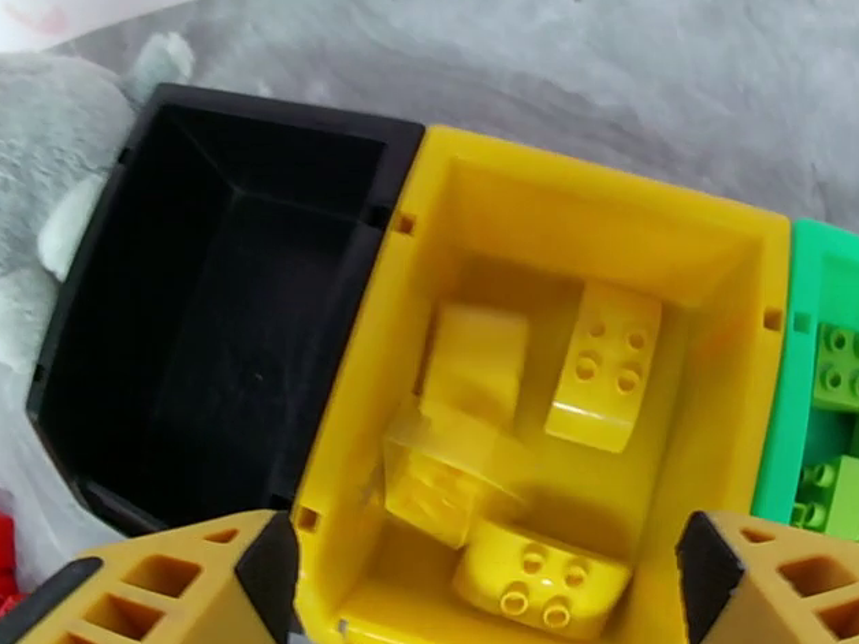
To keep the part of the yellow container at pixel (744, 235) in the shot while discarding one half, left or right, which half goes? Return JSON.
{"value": "left"}

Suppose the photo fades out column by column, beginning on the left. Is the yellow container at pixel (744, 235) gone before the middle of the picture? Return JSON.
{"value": "no"}

